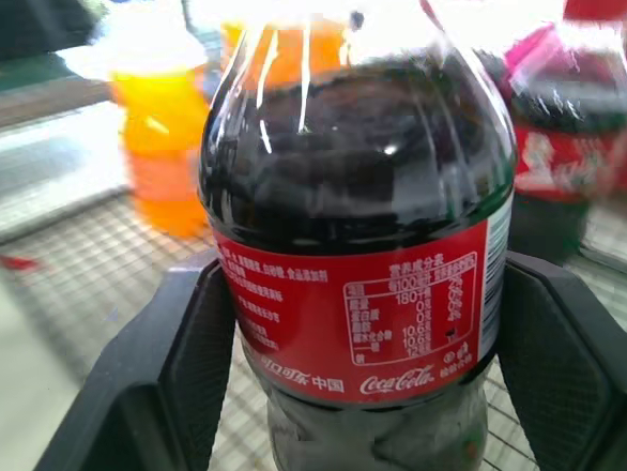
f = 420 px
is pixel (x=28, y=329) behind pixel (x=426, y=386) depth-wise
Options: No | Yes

Yes

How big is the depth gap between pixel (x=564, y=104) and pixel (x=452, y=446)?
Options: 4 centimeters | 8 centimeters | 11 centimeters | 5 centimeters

11 centimeters

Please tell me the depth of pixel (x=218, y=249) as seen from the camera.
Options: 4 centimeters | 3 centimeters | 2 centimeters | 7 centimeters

7 centimeters

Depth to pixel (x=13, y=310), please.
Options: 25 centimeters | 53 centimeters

25 centimeters

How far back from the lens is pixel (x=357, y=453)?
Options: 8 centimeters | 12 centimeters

8 centimeters

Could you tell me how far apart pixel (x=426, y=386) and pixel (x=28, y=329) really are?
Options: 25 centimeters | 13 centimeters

25 centimeters

